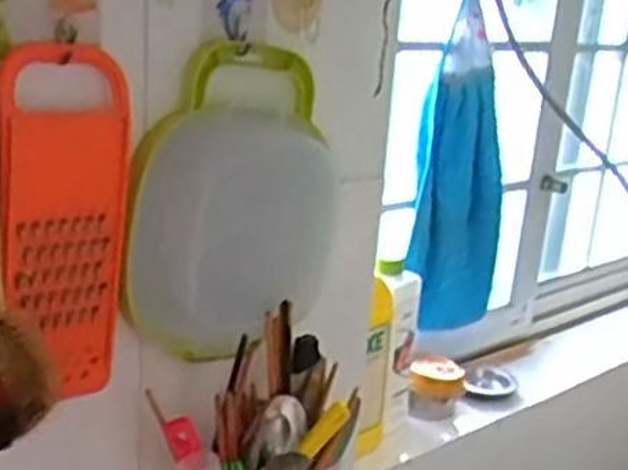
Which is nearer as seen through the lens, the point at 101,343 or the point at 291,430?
the point at 101,343

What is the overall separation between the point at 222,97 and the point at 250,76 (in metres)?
0.026

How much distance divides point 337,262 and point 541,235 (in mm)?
454

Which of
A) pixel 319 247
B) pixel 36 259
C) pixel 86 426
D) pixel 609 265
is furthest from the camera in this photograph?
pixel 609 265

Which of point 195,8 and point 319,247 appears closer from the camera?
point 195,8

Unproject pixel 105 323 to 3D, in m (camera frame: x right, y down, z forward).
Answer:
(-0.145, 0.062, 0.648)

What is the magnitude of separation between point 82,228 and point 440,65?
19.09 inches

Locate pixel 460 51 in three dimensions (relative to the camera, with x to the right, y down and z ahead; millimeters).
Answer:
(154, -193, 975)

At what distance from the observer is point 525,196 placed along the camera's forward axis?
3.667 ft

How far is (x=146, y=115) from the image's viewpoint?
638 mm

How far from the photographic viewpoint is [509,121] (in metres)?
1.102

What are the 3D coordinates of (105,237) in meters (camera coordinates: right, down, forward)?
(-0.139, 0.002, 0.625)

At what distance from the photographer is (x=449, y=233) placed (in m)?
1.035

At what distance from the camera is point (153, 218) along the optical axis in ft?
2.058

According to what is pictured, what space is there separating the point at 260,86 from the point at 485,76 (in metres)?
0.395

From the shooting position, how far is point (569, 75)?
111.5 cm

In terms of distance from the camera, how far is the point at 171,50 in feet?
2.067

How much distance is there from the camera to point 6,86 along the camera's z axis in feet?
1.799

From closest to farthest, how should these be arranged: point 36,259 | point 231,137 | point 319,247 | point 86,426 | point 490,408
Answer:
point 36,259 → point 231,137 → point 319,247 → point 86,426 → point 490,408

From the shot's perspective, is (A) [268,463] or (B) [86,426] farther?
(B) [86,426]

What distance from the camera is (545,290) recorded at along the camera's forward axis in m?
1.215

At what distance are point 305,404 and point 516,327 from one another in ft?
1.677

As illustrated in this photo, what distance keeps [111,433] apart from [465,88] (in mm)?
506
